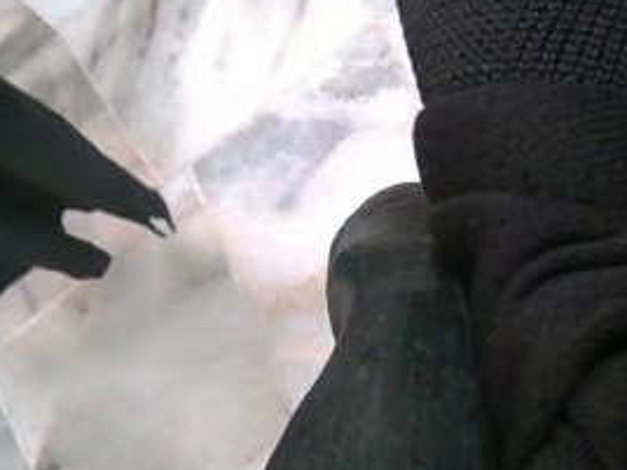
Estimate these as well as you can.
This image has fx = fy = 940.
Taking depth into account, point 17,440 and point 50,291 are 17 centimetres apart.
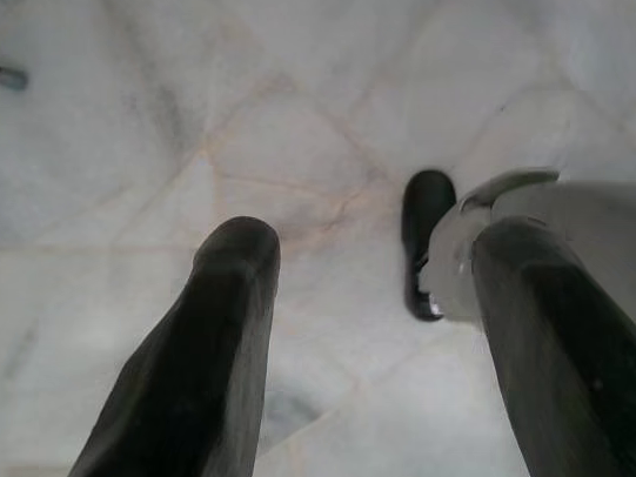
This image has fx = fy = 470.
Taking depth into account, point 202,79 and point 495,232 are 58 centimetres apart.
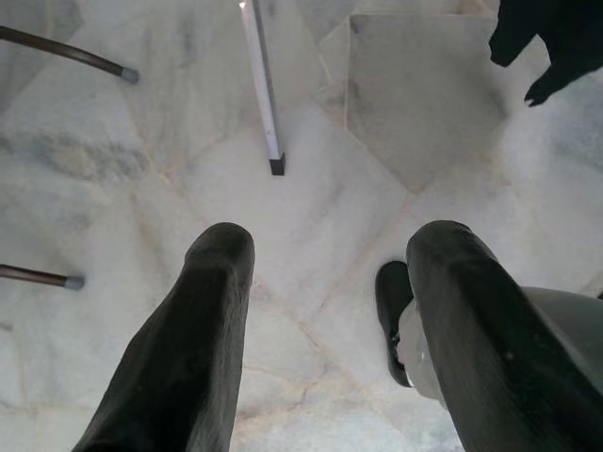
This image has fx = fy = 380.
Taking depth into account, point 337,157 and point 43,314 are 61 centimetres apart.
